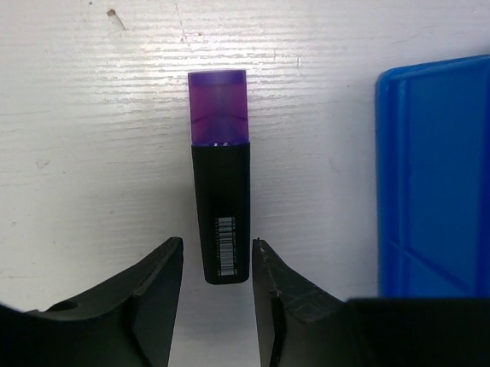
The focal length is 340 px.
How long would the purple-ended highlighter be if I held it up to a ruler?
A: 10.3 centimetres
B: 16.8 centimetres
A
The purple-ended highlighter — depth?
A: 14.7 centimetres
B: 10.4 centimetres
A
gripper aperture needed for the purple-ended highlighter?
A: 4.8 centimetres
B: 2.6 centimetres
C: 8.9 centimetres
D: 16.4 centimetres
B
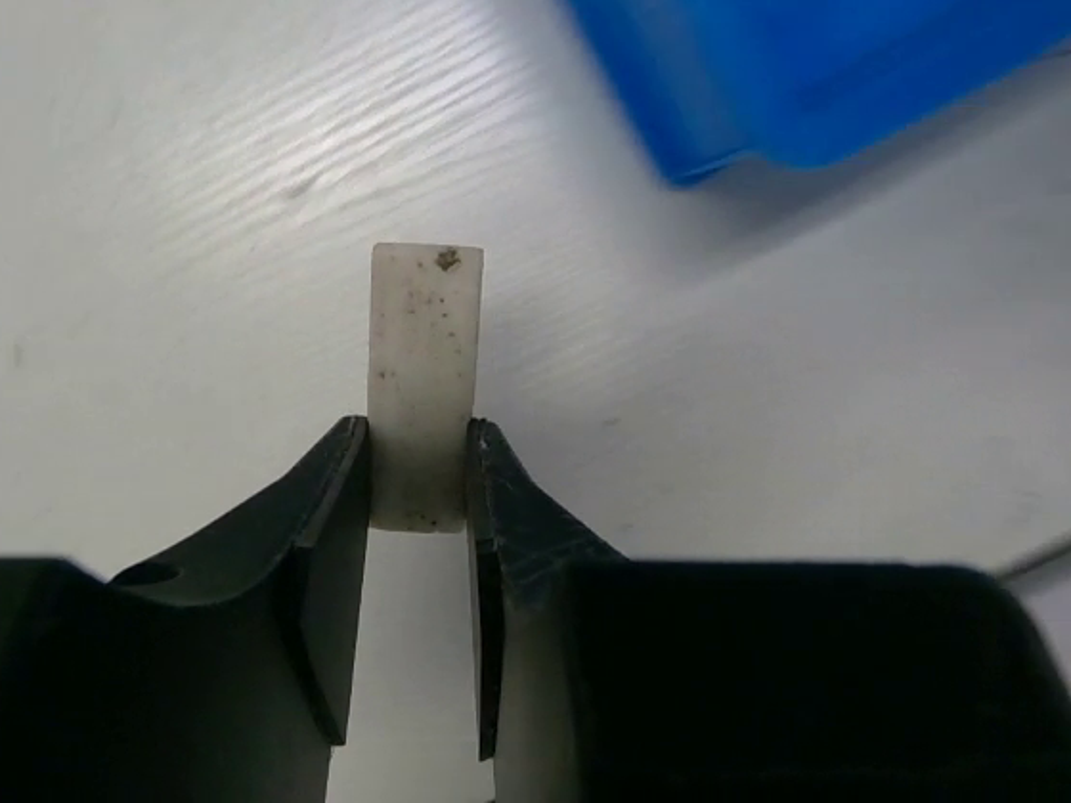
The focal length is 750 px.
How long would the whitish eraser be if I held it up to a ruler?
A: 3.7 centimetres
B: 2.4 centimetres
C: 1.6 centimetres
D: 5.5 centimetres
D
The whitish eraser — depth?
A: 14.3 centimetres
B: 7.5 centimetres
A
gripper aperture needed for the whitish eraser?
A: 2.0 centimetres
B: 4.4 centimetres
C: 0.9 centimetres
A
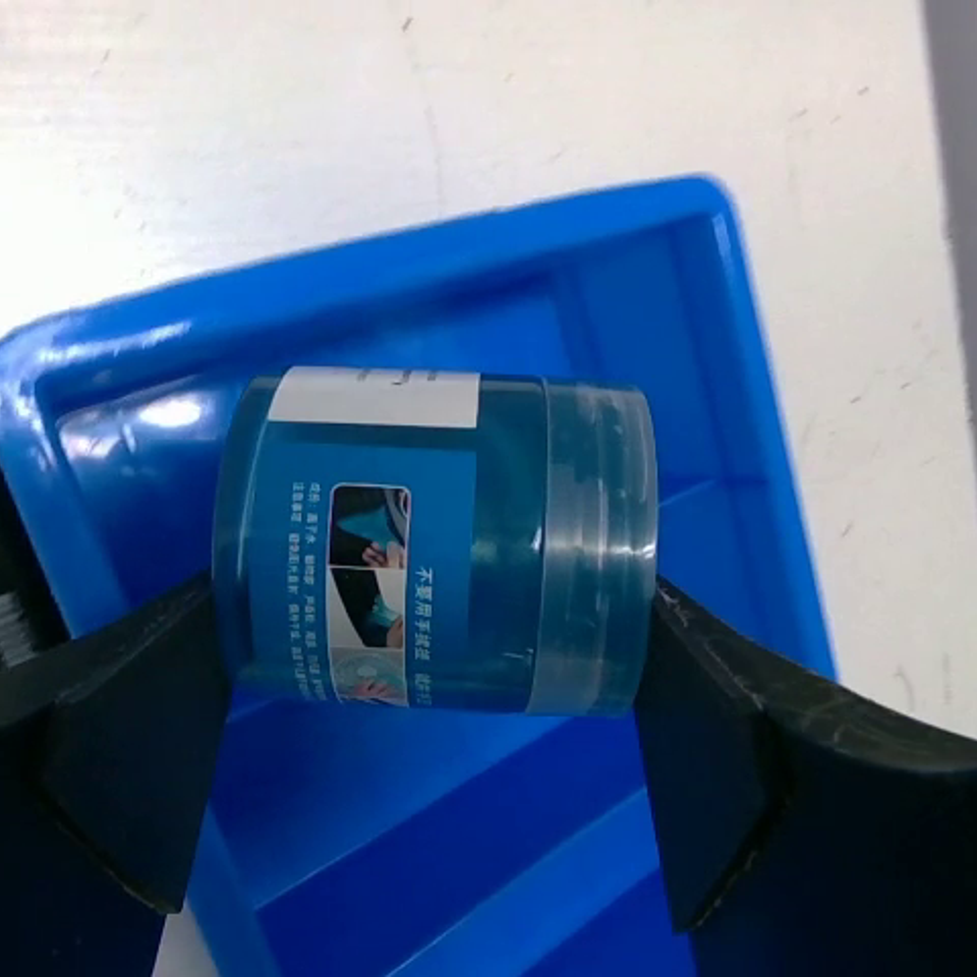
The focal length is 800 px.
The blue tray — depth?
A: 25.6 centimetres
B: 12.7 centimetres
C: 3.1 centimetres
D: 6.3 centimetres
A
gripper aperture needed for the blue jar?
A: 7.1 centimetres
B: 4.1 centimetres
A
